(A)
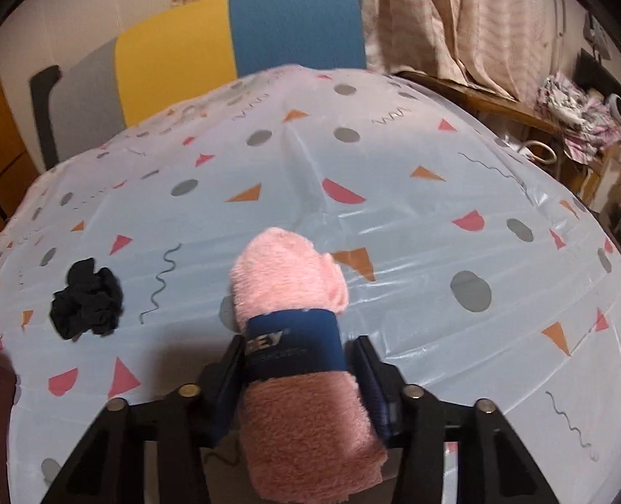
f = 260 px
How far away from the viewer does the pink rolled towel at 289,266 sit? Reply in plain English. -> The pink rolled towel at 289,266 is at a depth of 4.6 inches.
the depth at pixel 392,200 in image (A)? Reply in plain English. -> The distance from the camera to pixel 392,200 in image (A) is 7.7 inches.
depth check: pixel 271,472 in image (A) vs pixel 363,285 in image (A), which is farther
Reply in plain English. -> For pixel 271,472 in image (A) versus pixel 363,285 in image (A), the deeper object is pixel 363,285 in image (A).
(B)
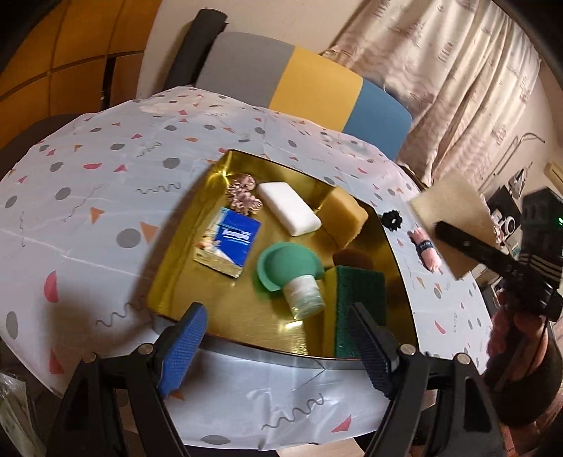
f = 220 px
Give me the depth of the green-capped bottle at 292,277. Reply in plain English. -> The green-capped bottle at 292,277 appears at a camera distance of 8.6 inches.
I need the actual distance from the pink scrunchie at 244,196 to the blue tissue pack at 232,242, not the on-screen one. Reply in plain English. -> The 3D distance between the pink scrunchie at 244,196 and the blue tissue pack at 232,242 comes to 3.7 inches.
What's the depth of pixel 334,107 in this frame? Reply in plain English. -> As far as I can tell, pixel 334,107 is 34.3 inches from the camera.
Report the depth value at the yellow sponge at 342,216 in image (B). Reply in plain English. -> The yellow sponge at 342,216 in image (B) sits 12.4 inches from the camera.
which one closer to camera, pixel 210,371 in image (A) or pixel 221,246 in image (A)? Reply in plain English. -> Out of pixel 210,371 in image (A) and pixel 221,246 in image (A), closest to the camera is pixel 210,371 in image (A).
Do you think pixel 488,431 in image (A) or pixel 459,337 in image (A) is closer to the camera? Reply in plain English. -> Pixel 488,431 in image (A) and pixel 459,337 in image (A) differ in depth, and the closer of them is pixel 488,431 in image (A).
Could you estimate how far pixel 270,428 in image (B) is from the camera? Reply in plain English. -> Looking through the camera, pixel 270,428 in image (B) is about 5.6 inches away.
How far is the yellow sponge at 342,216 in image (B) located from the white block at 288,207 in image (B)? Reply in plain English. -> Going straight from the yellow sponge at 342,216 in image (B) to the white block at 288,207 in image (B) covers 3.4 inches.
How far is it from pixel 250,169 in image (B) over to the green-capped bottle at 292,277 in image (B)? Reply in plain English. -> The green-capped bottle at 292,277 in image (B) lies at a distance from pixel 250,169 in image (B) of about 8.2 inches.
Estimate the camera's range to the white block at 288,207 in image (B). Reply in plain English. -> Measured from the camera, the white block at 288,207 in image (B) is 11.9 inches away.
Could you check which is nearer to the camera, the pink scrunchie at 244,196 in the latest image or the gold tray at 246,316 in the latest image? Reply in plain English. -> Of the gold tray at 246,316 in the latest image and the pink scrunchie at 244,196 in the latest image, the one nearer the lens is the gold tray.
